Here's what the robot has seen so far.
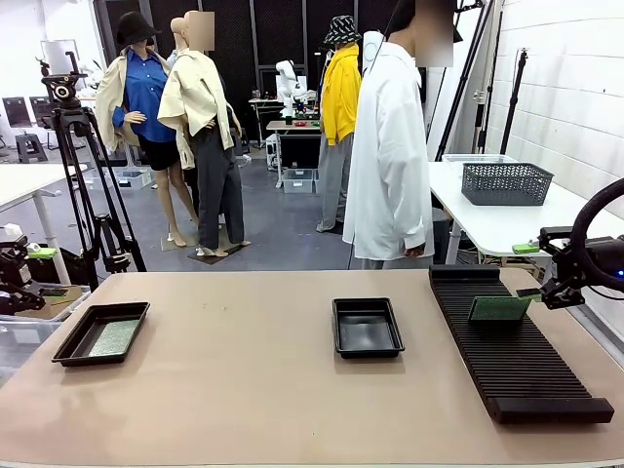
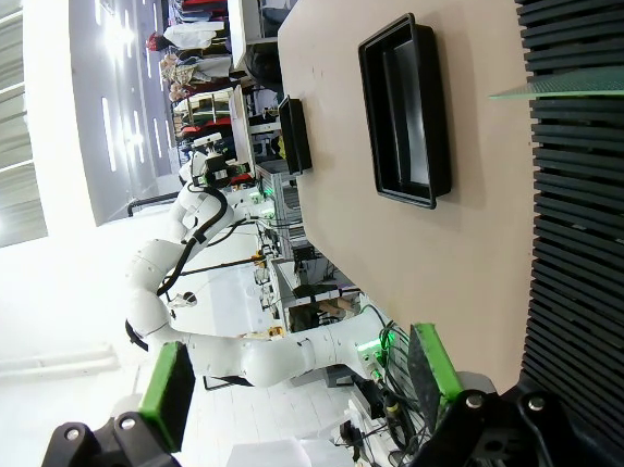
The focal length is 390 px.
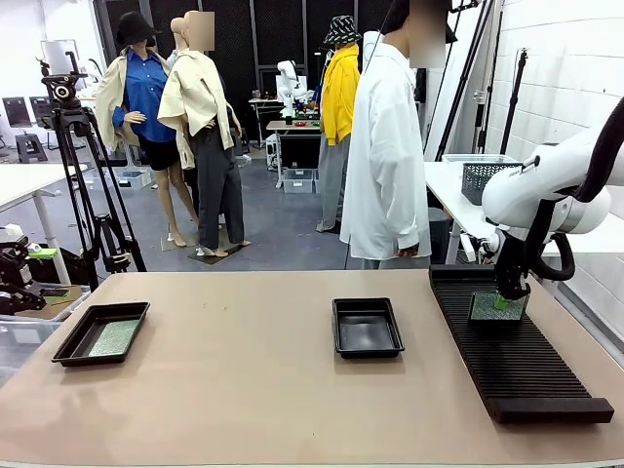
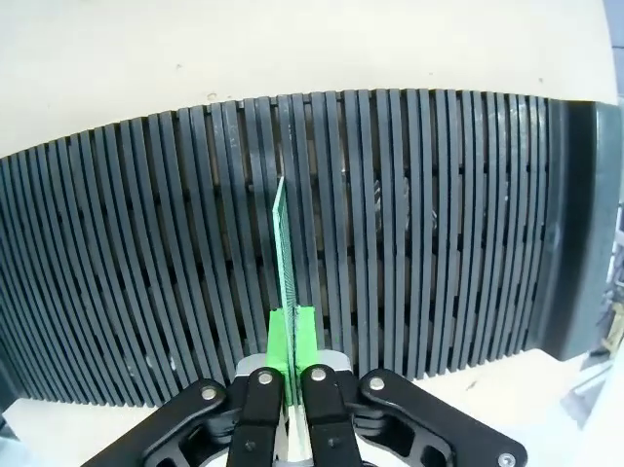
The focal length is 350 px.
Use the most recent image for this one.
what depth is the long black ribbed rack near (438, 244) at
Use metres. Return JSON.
{"estimate_m": 0.19}
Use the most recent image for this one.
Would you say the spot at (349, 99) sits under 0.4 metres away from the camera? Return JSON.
{"estimate": true}
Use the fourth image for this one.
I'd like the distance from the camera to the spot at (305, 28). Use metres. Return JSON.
{"estimate_m": 0.17}
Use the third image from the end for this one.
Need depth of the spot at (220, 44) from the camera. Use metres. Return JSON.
{"estimate_m": 4.04}
